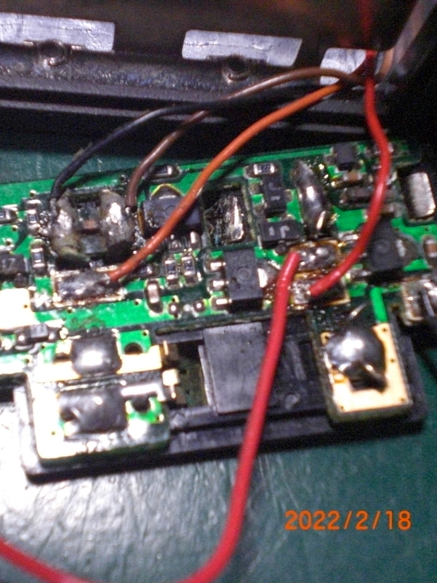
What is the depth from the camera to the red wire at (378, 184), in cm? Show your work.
Edges: (374, 81), (316, 297)
Real size parallel to the image plane ≈ 1.8 cm
Apparent size = √((374 − 316)² + (297 − 81)²) = 224 px
Focal length ≈ 1140 px
Depth = focal length × real size / apparent size = 1140 × 1.8 / 224 = 9.2 cm
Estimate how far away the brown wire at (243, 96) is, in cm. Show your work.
Edges: (126, 195), (363, 63)
Real size parallel to the image plane ≈ 2.2 cm
Apparent size = √((363 − 126)² + (195 − 63)²) = 271 px
Depth = focal length × real size / apparent size = 1140 × 2.2 / 271 = 9.3 cm
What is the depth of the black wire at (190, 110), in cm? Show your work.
Edges: (50, 194), (306, 85)
Real size parallel to the image plane ≈ 2.2 cm
Apparent size = √((306 − 50)² + (194 − 85)²) = 278 px
Depth = focal length × real size / apparent size = 1140 × 2.2 / 278 = 9.0 cm
